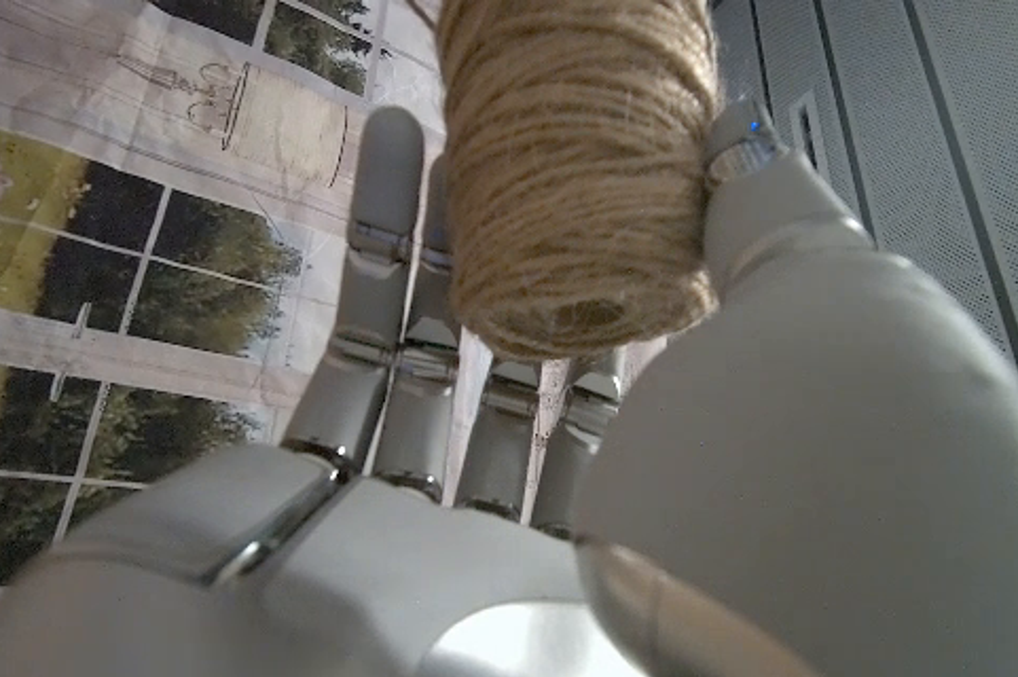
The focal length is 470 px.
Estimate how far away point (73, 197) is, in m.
0.418
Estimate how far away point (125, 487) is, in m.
0.391
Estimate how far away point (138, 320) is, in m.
0.421
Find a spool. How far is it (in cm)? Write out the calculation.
Pixel: (580, 102)
Edges: (449, 179), (701, 179)
Span in pixels = 701 - 449 = 252 px
Real span ≈ 5.3 cm
Distance = focal length * real span / span in pixels = 470 * 5.3 / 252 = 9.9 cm
